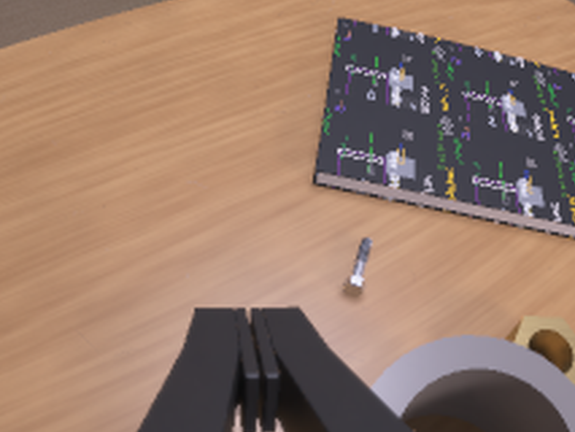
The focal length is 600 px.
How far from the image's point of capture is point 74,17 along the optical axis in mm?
1891

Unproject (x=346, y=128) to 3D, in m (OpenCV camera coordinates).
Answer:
(0.035, -0.051, 0.350)

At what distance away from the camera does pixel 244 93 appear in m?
0.376

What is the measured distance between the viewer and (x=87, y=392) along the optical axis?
9.42 inches

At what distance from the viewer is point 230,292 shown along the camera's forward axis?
0.926 feet

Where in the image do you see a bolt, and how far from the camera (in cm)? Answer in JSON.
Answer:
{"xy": [357, 276], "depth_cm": 28.7}

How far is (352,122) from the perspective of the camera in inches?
13.94

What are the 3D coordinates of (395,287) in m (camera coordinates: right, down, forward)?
(0.054, 0.036, 0.297)

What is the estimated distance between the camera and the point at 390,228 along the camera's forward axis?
12.65 inches

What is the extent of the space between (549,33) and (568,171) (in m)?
0.195

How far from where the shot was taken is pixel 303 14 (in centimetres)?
44.7

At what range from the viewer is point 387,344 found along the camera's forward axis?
27.6cm
